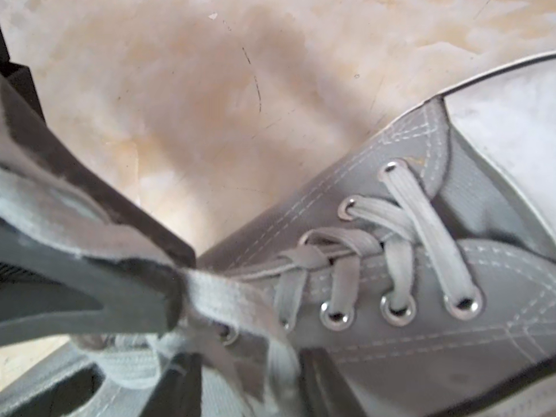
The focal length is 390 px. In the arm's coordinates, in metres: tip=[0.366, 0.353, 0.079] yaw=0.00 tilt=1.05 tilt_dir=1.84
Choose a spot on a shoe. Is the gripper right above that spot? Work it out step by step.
Shoe: at (483, 258)
Going straight down, the gripper lands at: (318, 389)
Gap right in the picture ≈ 0.060 m
Gap up in the picture ≈ 0.028 m
Picture right, in the arm's axes = (cos(yaw), sin(yaw)) = (cos(0.00), sin(0.00)) = (1.000, 0.000)
Picture up, in the arm's axes = (-sin(yaw), cos(yaw)) = (0.000, 1.000)
Move = gap right × picture right + gap up × picture up = 0.060 × (1.000, 0.000) + 0.028 × (0.000, 1.000) = (0.060, 0.028) m
Target = tip + move = (0.366, 0.353) + (0.060, 0.028) = (0.426, 0.381) m
Distance to move = √(0.060² + 0.028²) = 0.066 m
Lined up (within 0.02 m)? 0.066 ≥ 0.02, so no
